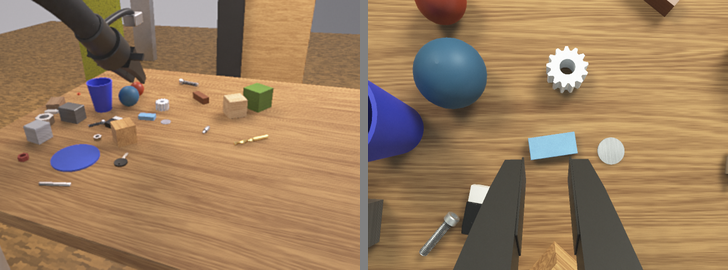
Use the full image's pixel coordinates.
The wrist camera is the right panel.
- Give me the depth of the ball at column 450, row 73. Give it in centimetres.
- 17.8 centimetres
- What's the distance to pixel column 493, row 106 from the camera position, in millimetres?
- 232 millimetres
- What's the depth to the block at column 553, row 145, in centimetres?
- 21.9 centimetres
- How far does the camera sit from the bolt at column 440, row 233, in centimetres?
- 21.3 centimetres
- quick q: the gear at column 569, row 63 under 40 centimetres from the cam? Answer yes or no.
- Yes
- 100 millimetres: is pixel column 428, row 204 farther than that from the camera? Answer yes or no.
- Yes
